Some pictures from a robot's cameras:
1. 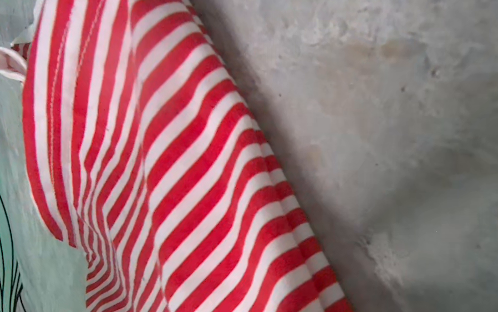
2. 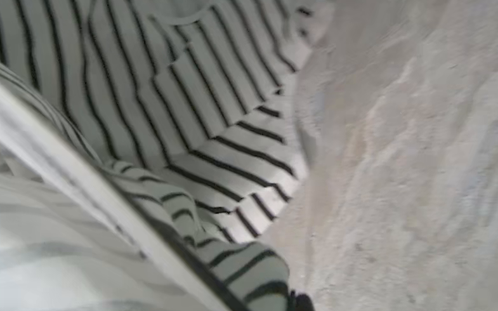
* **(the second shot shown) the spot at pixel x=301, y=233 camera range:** 0.36m
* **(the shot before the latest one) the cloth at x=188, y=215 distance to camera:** 0.14m
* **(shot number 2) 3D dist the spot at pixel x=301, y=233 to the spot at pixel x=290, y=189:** 0.04m
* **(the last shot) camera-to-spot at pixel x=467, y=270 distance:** 0.35m
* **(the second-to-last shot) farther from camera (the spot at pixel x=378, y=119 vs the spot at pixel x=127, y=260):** The spot at pixel x=127, y=260
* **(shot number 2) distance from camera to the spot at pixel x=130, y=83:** 0.35m
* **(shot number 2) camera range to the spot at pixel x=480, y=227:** 0.35m
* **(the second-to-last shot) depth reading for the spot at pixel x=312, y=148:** 0.11m
